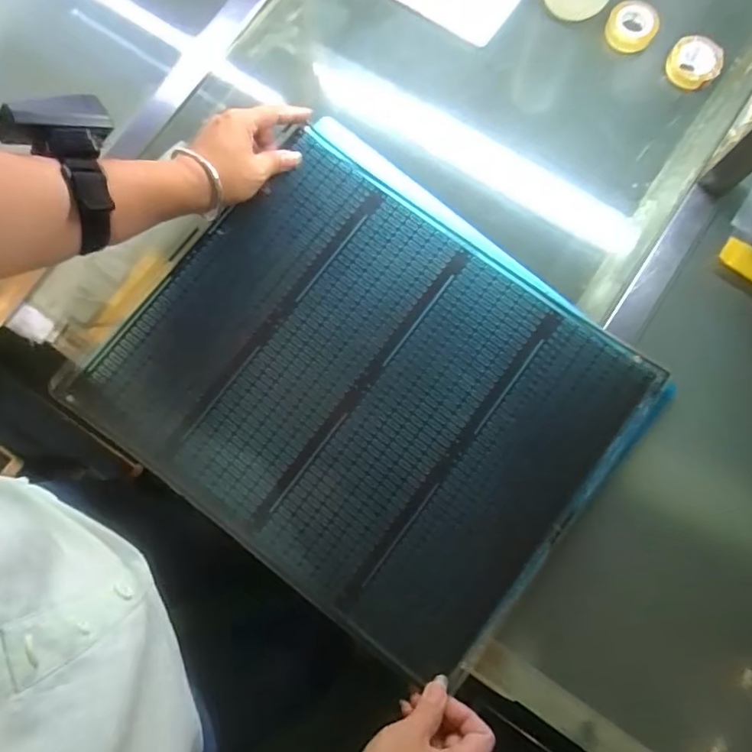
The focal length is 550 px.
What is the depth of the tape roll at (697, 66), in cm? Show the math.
Opposite edges: (664, 63), (723, 63)
Actual size ≈ 6.0 cm
Apparent size = 723 − 664 = 59 px
Depth = focal length × actual size ÷ apparent size = 550 × 6.0 ÷ 59 = 55.9 cm
